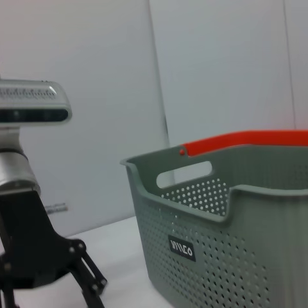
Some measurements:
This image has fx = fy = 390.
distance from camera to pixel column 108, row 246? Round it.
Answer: Approximately 31in
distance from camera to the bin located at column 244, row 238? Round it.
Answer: Approximately 14in
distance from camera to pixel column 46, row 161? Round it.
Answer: Approximately 34in
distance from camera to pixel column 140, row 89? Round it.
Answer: Approximately 37in
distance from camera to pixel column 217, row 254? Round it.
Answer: Approximately 16in
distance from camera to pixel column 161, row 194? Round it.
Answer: Approximately 25in
